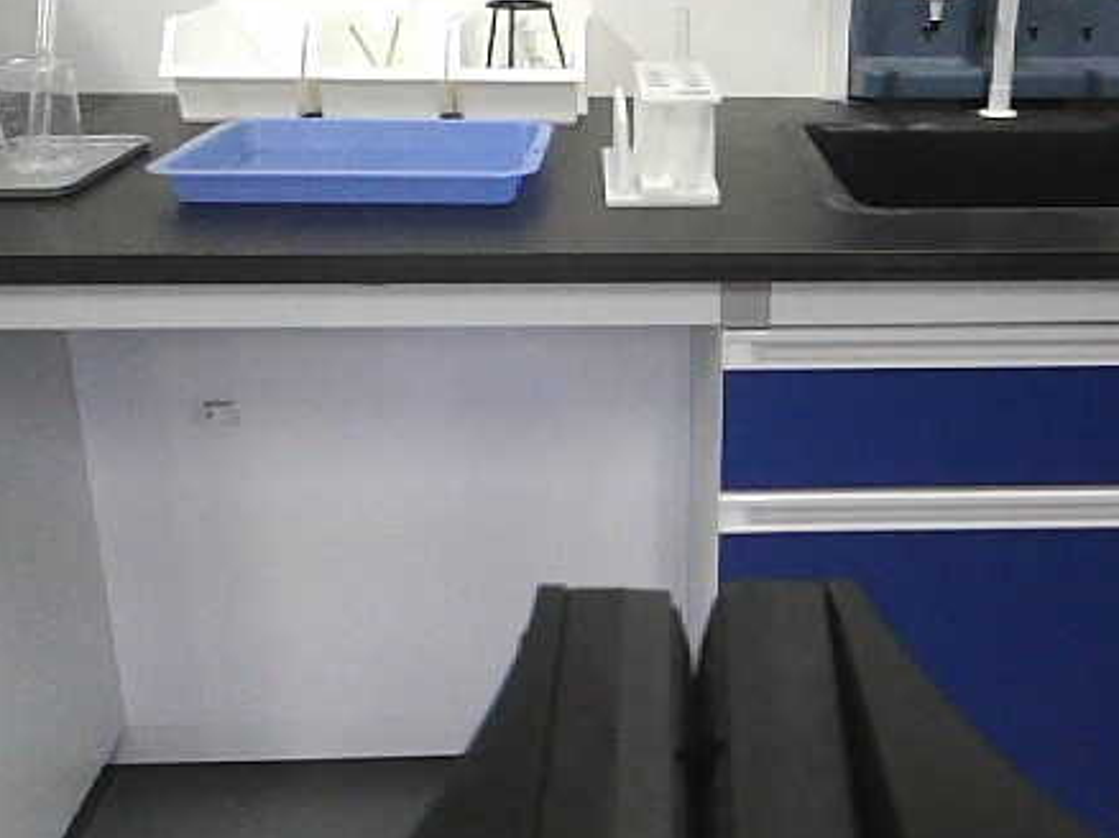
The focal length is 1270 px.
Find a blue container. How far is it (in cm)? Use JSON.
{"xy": [318, 146], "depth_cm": 128.7}
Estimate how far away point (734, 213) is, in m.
1.078
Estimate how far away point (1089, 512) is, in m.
1.079
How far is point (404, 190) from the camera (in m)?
1.078
